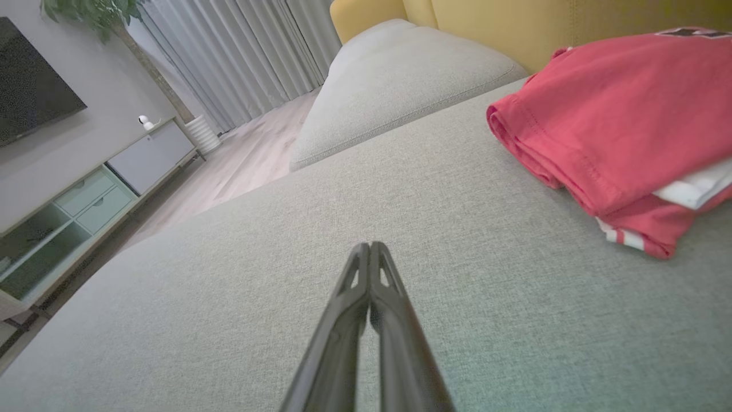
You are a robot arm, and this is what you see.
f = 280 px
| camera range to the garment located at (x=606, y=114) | 17.9 centimetres |
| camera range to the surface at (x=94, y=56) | 240.4 centimetres |
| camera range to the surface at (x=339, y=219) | 27.4 centimetres |
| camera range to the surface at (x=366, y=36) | 190.6 centimetres |
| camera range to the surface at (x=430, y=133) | 34.5 centimetres |
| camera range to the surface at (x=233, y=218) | 39.5 centimetres |
